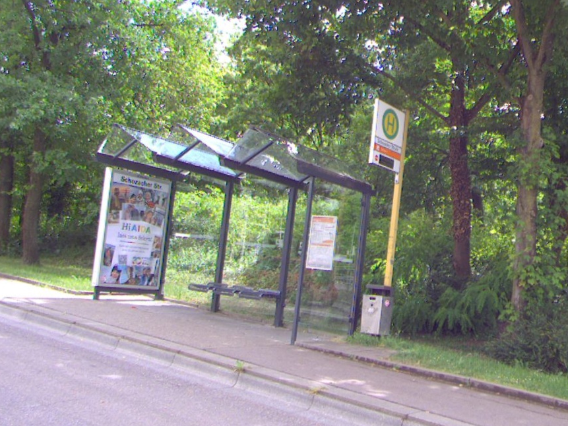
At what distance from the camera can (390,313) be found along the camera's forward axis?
9423 mm

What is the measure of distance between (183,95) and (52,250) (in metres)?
6.38

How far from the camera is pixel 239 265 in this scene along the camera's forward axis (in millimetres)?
17718

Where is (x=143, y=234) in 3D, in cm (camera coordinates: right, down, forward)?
(-246, 39, 1262)

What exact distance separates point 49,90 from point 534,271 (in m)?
11.0

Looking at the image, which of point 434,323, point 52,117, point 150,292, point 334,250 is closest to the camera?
point 334,250

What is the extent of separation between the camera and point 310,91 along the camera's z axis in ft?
44.5

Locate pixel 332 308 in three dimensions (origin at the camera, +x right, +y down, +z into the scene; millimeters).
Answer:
(1008, 1862, 13120)

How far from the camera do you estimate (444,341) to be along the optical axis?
1152 centimetres

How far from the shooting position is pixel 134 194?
12.5 meters

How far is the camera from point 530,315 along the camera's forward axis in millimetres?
9247

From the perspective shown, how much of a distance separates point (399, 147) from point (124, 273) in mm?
5552

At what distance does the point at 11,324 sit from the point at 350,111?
7869 mm

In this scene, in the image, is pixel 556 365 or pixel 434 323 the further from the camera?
pixel 434 323

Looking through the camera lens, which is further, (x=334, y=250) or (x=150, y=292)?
(x=150, y=292)

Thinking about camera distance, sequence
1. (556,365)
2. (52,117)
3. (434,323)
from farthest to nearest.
1. (52,117)
2. (434,323)
3. (556,365)

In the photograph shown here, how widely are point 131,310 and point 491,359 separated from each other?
18.9ft

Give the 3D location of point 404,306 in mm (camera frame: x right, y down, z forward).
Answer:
(2203, 1649, 11721)

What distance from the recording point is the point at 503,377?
7452mm

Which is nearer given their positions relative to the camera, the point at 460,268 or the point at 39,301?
the point at 39,301

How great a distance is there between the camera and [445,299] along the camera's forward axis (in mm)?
11762

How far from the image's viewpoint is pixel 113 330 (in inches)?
337

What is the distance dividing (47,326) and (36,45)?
1037 cm
